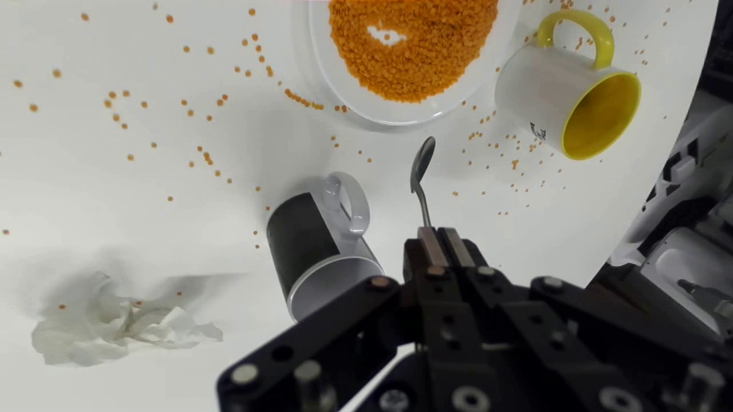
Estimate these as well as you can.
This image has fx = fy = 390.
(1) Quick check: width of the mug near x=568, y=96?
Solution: 11.6 cm.
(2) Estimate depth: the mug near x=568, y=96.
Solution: 32.4 cm.
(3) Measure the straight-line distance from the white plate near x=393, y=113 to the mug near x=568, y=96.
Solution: 14.6 cm.
